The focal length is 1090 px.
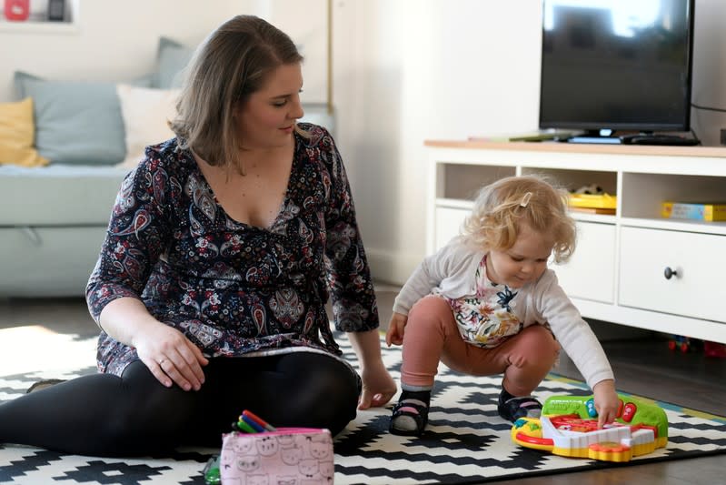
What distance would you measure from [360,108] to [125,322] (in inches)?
118

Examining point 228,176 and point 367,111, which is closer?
point 228,176

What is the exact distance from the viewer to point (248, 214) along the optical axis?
177 cm

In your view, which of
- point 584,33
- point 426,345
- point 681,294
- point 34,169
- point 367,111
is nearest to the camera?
point 426,345

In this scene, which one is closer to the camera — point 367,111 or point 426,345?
point 426,345

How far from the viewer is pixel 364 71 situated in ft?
14.6

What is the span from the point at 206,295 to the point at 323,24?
9.60ft

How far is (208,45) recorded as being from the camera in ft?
5.62

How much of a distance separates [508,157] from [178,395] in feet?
5.37

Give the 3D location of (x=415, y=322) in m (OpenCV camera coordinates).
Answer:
(0.09, 0.14, 1.90)

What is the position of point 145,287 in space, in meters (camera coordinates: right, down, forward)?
(-0.36, 0.08, 1.80)

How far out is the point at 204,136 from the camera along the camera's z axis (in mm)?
1710

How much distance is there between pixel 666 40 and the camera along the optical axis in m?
2.77

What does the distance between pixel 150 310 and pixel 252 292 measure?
17 cm

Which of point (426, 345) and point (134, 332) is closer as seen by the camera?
point (134, 332)

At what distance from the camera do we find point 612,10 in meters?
2.93

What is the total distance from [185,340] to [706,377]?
142 centimetres

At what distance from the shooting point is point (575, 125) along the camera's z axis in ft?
10.1

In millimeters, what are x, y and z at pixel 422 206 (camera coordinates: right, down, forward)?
(220, -136, 4062)

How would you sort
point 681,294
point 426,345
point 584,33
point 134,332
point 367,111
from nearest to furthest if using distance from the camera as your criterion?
point 134,332 < point 426,345 < point 681,294 < point 584,33 < point 367,111

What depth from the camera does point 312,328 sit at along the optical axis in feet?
5.95

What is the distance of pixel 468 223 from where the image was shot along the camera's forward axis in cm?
188

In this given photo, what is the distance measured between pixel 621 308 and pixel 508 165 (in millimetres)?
565
